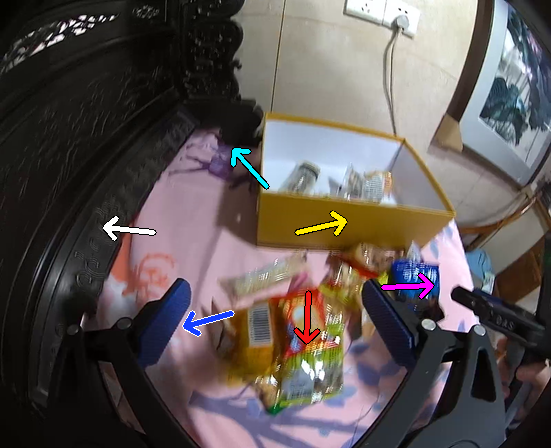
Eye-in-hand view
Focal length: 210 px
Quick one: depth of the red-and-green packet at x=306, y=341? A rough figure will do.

195 mm

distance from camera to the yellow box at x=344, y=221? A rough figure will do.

266 mm

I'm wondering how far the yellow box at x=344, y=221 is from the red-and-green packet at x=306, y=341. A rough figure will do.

156 mm

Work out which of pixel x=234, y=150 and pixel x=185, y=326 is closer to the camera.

pixel x=185, y=326

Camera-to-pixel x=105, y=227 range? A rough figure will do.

221 mm

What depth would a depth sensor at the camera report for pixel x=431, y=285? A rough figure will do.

249 mm

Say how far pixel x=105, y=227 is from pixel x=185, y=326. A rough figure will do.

172 mm

